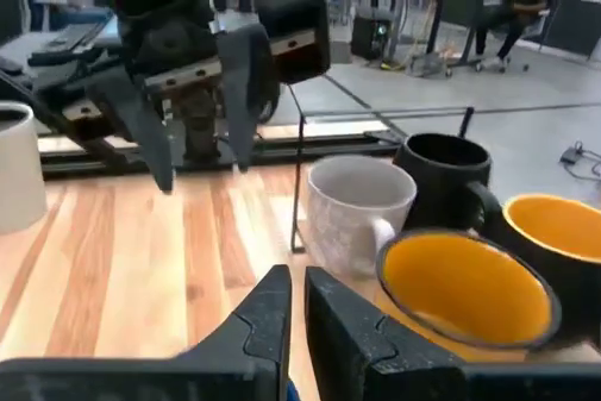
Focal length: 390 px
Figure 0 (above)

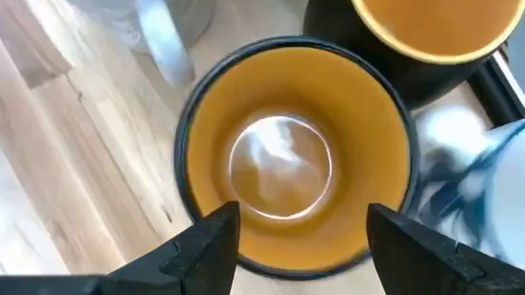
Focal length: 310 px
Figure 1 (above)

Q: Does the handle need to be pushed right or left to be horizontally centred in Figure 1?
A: Right
